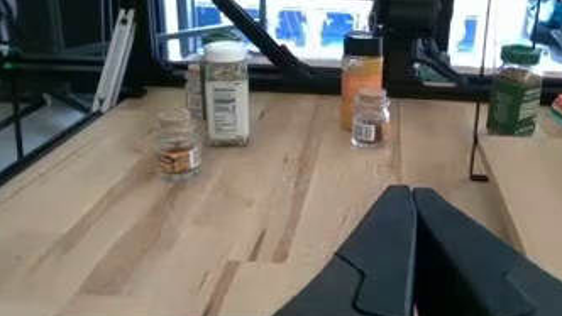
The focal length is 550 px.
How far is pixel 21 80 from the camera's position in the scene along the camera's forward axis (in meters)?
0.871

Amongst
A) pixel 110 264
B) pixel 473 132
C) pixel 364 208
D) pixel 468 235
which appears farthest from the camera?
pixel 473 132

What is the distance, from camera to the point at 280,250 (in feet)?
1.398

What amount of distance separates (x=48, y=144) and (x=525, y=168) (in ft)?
1.583

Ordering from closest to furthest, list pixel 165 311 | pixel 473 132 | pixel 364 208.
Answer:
1. pixel 165 311
2. pixel 364 208
3. pixel 473 132

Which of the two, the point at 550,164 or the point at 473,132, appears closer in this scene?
the point at 550,164

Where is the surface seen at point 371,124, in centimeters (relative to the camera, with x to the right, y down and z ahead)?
(10.0, -3.7, 58.9)

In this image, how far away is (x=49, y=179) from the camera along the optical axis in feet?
1.795

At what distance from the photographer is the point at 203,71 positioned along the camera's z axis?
0.582 metres

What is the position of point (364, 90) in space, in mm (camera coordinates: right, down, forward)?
(94, -75, 597)

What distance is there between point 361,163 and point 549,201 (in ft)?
0.696

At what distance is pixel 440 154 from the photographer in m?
0.572

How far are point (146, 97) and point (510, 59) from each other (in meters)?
0.476

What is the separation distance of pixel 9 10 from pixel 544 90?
782 mm

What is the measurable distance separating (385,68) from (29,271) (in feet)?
1.640

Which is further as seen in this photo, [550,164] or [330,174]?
[330,174]

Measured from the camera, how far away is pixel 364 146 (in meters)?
0.597

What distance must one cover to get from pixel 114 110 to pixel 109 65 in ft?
0.214

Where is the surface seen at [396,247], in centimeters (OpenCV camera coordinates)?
(1.7, 1.3, 7.7)

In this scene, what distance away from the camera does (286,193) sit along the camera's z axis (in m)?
0.506

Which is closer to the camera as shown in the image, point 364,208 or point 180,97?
point 364,208

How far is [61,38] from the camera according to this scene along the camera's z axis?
2.624 metres

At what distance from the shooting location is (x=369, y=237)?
0.267 ft
